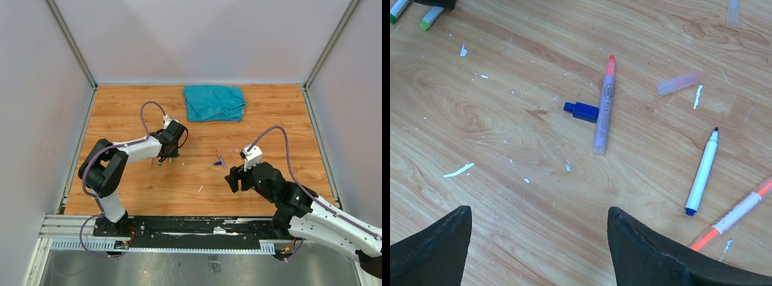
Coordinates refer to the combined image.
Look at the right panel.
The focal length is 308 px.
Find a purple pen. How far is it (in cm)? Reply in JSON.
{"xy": [603, 106], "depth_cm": 29.8}
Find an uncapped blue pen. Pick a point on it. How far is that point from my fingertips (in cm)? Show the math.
Where the fingertips would meet: at (528, 213), depth: about 14.9 cm
Uncapped blue pen: at (702, 173), depth: about 27.5 cm
Ahead = object depth - fingertip depth = 27.5 - 14.9 = 12.6 cm
Right of the fingertips: about 15.2 cm
Down from the fingertips: about -1.9 cm
Distance = sqrt(ahead^2 + right^2 + down^2) = sqrt(12.6^2 + 15.2^2 + (-1.9)^2) = 19.8 cm
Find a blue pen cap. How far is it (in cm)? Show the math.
Location: (581, 110)
Edges: (563, 106), (596, 115)
Size in pixels = sqrt((596 - 563)^2 + (115 - 106)^2) = 34 px
Physical size: about 3.4 cm
Distance = focal length * physical size / size in pixels = 308 * 3.4 / 34 = 30.8 cm
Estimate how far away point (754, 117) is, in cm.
28.7
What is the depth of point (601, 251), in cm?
28.1
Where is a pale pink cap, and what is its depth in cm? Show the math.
Location: (677, 83)
Edges: (657, 90), (699, 75)
Size in pixels = sqrt((699 - 657)^2 + (90 - 75)^2) = 45 px
Physical size: about 4.3 cm
Distance = focal length * physical size / size in pixels = 308 * 4.3 / 45 = 29.4 cm
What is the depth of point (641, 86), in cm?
30.7
